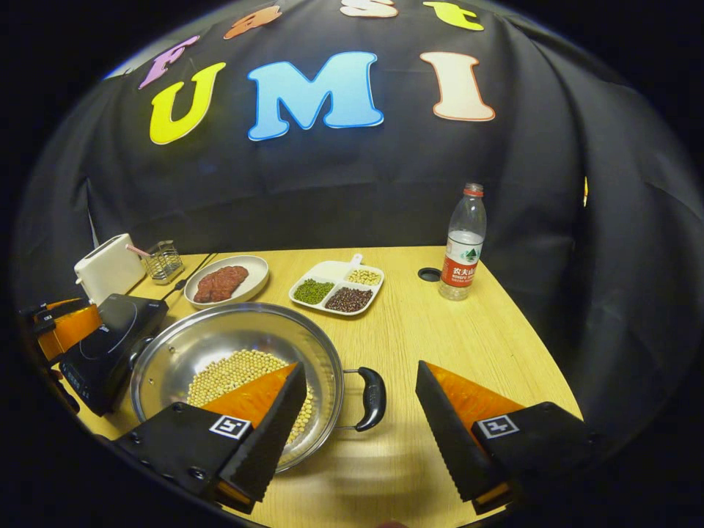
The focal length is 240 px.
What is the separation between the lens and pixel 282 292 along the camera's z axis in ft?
1.564

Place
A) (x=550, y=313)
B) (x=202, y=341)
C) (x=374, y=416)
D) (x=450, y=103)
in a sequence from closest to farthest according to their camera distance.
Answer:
(x=374, y=416) < (x=202, y=341) < (x=450, y=103) < (x=550, y=313)

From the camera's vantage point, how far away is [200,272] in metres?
0.506

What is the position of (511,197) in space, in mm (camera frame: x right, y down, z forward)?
(448, -218, 533)

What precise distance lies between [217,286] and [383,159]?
1.696 ft

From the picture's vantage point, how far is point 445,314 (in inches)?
14.76

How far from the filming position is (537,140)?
41.3cm

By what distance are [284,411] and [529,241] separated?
0.767 meters

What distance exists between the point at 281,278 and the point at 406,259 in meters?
0.309

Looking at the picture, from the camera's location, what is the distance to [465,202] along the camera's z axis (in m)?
0.342

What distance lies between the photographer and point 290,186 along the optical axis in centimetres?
58.8

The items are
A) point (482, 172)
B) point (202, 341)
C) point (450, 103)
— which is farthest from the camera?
point (482, 172)

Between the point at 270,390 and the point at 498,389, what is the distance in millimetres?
276

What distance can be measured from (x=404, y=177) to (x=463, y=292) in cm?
36.0

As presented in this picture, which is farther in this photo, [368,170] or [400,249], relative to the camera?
[400,249]

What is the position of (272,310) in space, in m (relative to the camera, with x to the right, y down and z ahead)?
(-0.114, 0.075, 0.318)

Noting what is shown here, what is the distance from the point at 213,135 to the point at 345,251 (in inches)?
22.08

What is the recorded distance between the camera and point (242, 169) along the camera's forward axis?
56.0cm

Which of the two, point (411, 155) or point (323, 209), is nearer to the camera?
point (411, 155)

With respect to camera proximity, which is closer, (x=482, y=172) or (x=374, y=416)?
(x=374, y=416)

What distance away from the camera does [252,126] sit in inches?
19.27

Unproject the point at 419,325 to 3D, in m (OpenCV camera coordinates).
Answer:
(0.108, 0.113, 0.356)

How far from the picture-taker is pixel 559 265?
55.3cm
